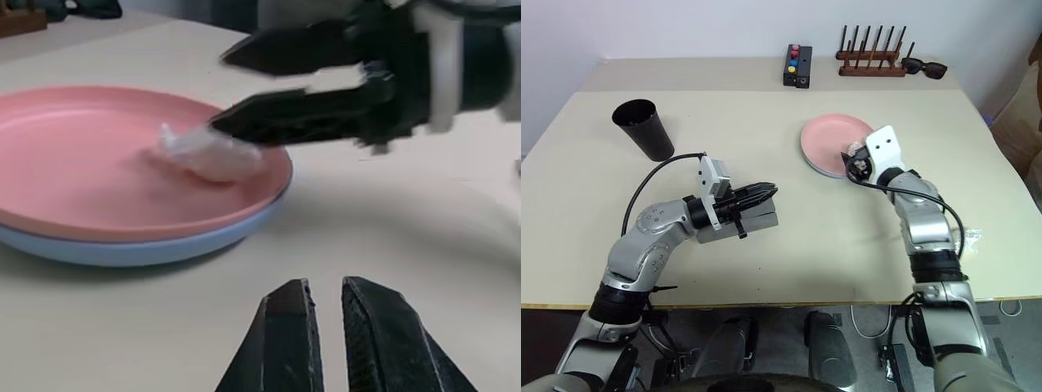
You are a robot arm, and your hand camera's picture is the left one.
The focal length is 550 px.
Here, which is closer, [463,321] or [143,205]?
[463,321]

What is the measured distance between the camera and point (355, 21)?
0.268 metres

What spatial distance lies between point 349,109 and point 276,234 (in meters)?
0.083

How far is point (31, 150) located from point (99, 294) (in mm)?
141

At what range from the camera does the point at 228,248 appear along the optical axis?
0.947 ft

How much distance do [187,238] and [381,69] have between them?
12.1cm

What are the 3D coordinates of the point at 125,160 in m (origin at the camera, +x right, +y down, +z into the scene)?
(-0.085, -0.022, 0.350)

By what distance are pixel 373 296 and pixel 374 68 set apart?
7.87 inches

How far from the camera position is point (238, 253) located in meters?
0.284

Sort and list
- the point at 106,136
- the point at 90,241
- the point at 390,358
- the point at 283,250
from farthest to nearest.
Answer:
the point at 106,136 > the point at 283,250 > the point at 90,241 > the point at 390,358

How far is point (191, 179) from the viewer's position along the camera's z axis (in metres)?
0.337

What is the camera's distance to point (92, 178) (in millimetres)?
325

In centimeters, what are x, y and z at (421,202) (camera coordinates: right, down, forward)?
(10.7, 0.5, 35.9)

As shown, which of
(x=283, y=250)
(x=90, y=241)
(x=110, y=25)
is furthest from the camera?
(x=110, y=25)

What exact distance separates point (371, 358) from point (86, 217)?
0.794 ft

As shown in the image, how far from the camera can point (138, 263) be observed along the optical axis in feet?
0.826

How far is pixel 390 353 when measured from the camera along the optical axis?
70 millimetres

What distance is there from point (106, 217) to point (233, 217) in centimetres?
7.2

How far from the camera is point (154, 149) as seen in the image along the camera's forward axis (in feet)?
1.205

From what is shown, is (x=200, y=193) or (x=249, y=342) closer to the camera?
(x=249, y=342)

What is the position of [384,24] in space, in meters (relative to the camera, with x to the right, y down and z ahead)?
(0.057, -0.079, 0.255)

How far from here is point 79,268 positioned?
0.853ft

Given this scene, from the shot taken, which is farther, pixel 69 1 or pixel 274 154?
pixel 69 1
